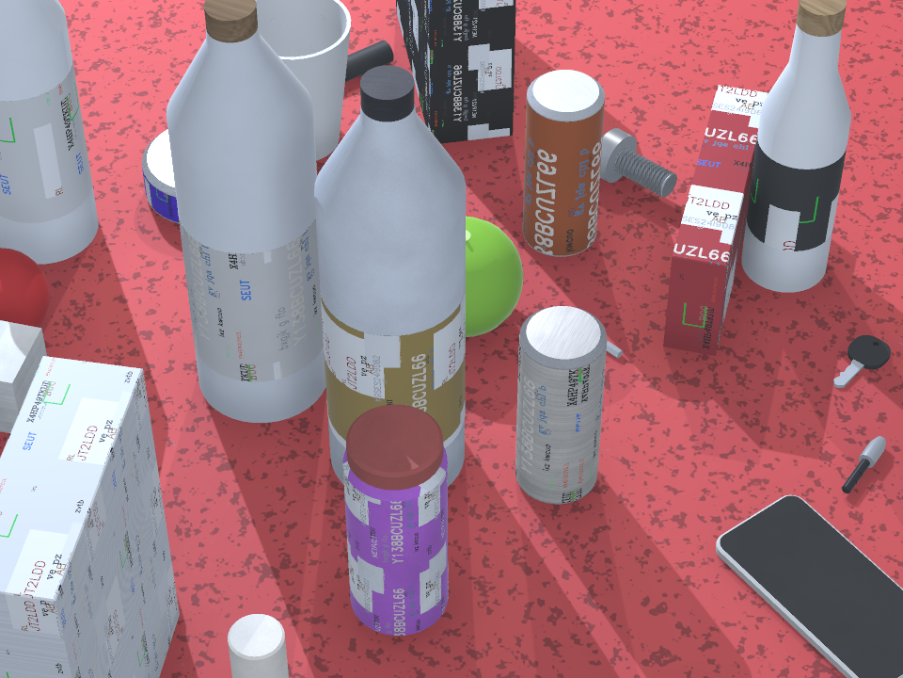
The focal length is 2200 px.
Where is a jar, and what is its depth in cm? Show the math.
Pixel: (396, 519)
Endpoints: (346, 519), (447, 519)
Size in the image = 447 - 346 = 101 px
Real size ≈ 5.8 cm
Distance from the camera = focal length × real size / size in the image = 2200 × 5.8 / 101 = 126.3 cm
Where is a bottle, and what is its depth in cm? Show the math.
Pixel: (800, 157)
Endpoints: (757, 138), (846, 150)
Size in the image = √((846 - 757)² + (150 - 138)²) = 90 px
Real size ≈ 5.9 cm
Distance from the camera = focal length × real size / size in the image = 2200 × 5.9 / 90 = 144.2 cm
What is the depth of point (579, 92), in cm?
148.6
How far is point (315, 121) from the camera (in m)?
1.606
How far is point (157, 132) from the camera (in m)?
1.663
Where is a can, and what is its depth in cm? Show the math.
Pixel: (560, 403)
Endpoints: (517, 403), (601, 406)
Size in the image = √((601 - 517)² + (406 - 403)²) = 84 px
Real size ≈ 5.2 cm
Distance from the camera = focal length × real size / size in the image = 2200 × 5.2 / 84 = 136.2 cm
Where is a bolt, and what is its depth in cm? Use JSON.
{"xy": [632, 164], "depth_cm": 159.8}
